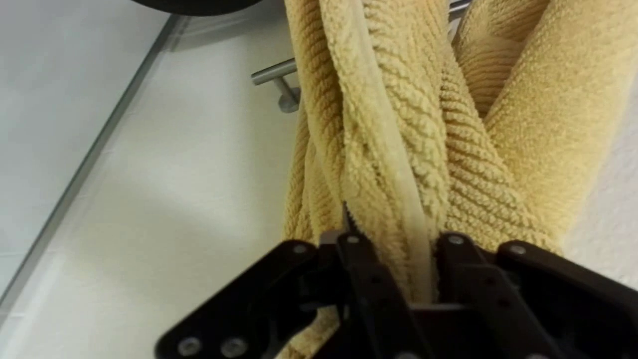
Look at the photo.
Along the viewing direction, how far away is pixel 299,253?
About 117mm.
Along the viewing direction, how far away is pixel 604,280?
About 104mm.
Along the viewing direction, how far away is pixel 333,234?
About 144mm.
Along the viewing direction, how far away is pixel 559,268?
About 109mm.
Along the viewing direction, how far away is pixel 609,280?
About 104mm.
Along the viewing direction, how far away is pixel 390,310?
About 85mm.
